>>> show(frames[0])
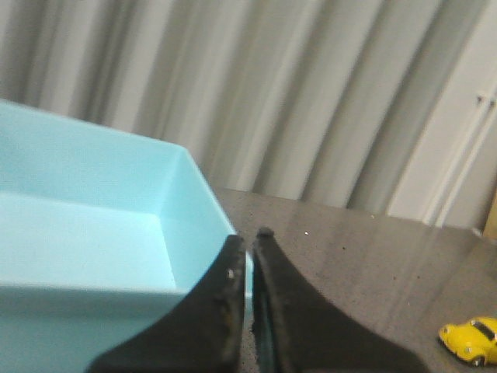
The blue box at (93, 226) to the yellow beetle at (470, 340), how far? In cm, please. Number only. 43.7
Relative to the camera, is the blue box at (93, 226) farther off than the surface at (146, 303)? Yep
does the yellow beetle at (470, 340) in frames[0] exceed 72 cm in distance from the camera Nope
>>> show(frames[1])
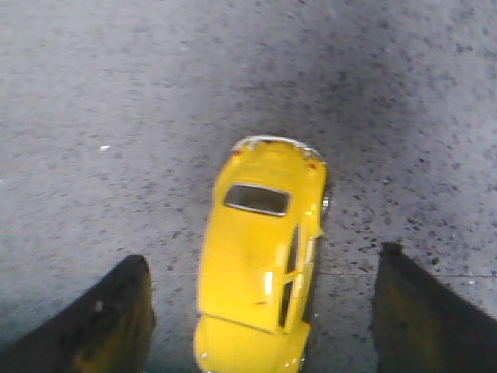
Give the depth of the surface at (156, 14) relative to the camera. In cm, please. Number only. 23.2
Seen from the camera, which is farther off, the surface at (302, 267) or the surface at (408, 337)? surface at (302, 267)
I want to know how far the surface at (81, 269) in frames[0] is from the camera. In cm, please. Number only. 35.7
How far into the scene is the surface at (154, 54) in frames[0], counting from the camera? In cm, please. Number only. 59.7
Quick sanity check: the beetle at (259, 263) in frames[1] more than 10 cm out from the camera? Yep
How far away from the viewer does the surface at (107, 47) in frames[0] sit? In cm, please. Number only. 59.6
